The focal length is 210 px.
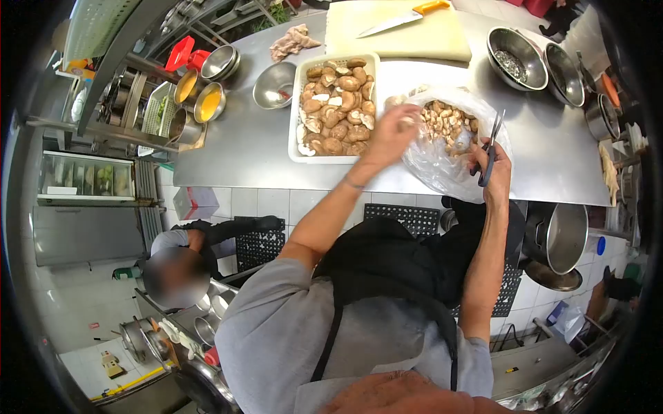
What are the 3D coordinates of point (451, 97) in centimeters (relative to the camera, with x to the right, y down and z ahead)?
(29.0, -24.1, 39.8)

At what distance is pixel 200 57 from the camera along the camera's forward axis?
0.653 meters

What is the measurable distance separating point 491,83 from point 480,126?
22.5cm

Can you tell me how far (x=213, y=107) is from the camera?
72.9 centimetres

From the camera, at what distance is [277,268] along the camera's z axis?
30.7 cm

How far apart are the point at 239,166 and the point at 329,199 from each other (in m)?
0.460

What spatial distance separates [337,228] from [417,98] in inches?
13.31

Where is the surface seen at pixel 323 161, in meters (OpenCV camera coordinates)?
(-0.011, -0.091, 0.500)

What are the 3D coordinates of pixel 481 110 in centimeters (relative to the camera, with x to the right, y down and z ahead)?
(34.7, -20.2, 35.9)

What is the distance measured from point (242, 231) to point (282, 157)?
1.140 metres

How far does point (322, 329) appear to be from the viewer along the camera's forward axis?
20.0 centimetres

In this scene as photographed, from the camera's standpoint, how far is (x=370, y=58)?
474 millimetres

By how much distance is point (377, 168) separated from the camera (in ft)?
1.188

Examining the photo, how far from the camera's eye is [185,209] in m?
1.409

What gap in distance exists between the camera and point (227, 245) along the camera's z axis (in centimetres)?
153.5

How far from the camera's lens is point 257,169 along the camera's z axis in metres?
0.685
